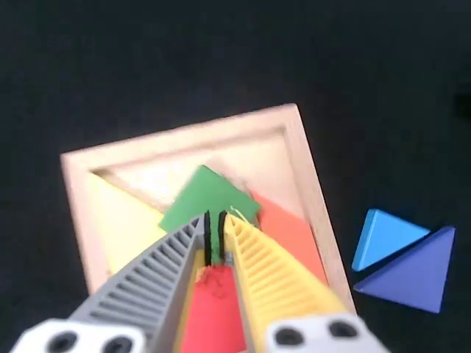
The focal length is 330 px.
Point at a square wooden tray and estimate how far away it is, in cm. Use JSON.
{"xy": [262, 145], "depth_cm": 18.4}
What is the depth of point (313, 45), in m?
0.20
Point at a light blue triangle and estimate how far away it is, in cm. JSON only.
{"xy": [386, 233], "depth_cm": 18.1}
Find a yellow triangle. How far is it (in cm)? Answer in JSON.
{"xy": [126, 222], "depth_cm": 16.5}
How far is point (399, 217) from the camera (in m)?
0.19
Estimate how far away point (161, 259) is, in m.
0.10
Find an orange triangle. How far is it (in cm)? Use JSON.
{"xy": [280, 224], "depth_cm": 17.4}
